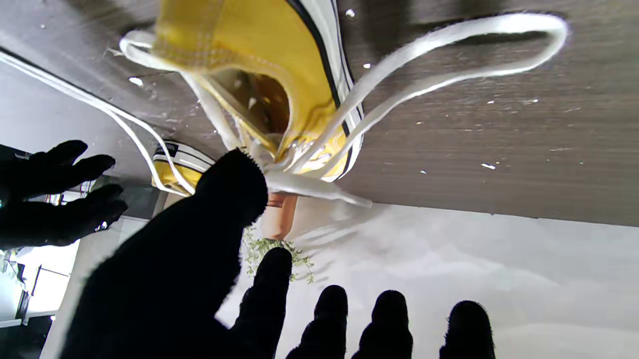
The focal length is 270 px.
I need the actual distance from point (590, 178) to point (624, 128), not the on-screen one. Roughly is fine. 4 inches
Compute the depth difference, point (624, 128) minus point (477, 34). Roughly is fine. 2 inches
Estimate how far from the lens point (396, 123) is. Roughly is fine. 10 inches
